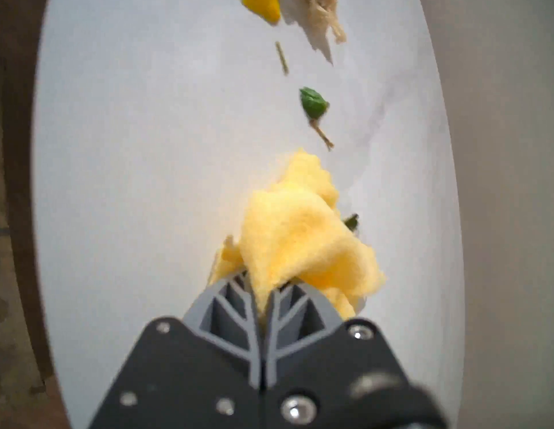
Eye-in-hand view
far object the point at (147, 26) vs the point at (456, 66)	The point at (456, 66).
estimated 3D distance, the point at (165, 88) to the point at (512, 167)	0.952 m.
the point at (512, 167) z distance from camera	0.718 m.
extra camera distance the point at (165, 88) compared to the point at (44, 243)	0.032 m.
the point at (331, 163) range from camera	0.193 m.
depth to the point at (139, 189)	0.091 m.
